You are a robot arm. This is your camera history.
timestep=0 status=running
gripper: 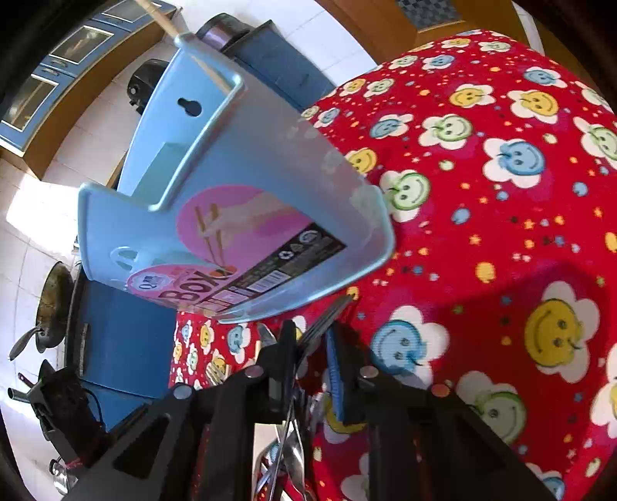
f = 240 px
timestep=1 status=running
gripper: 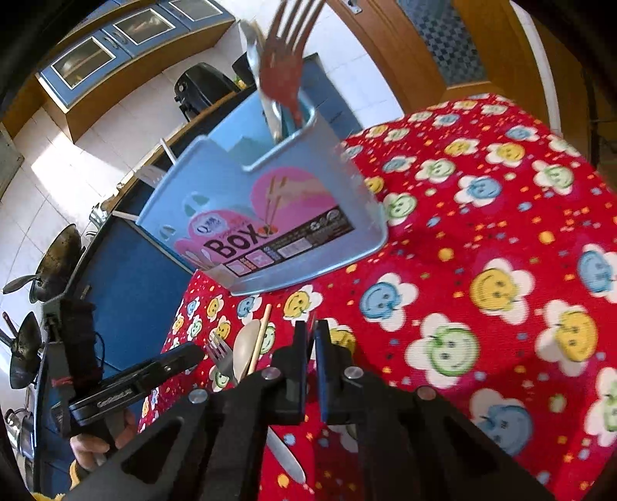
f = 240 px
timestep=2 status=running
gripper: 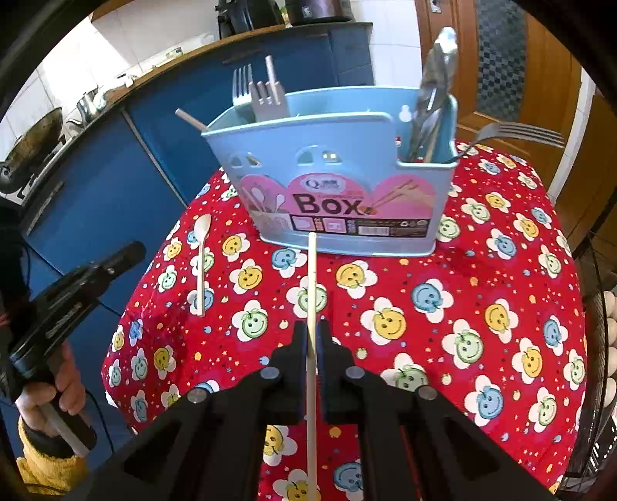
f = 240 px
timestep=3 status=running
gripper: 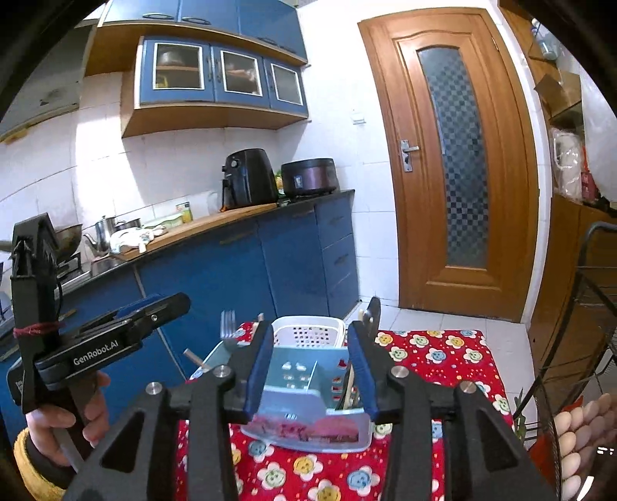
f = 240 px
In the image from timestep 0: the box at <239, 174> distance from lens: 0.070 m
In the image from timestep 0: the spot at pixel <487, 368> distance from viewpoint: 0.068 m
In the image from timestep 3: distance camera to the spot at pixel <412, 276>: 1.376 m
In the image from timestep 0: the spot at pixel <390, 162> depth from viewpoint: 0.143 m
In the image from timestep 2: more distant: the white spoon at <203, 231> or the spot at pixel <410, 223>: the white spoon at <203, 231>
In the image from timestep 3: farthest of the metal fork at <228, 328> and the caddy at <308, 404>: the metal fork
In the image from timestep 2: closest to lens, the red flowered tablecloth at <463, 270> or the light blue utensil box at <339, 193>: the light blue utensil box
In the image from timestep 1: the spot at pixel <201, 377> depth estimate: 0.216 m
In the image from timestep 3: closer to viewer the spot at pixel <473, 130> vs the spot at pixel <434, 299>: the spot at pixel <473, 130>
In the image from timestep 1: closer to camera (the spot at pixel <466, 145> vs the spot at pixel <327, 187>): the spot at pixel <327, 187>
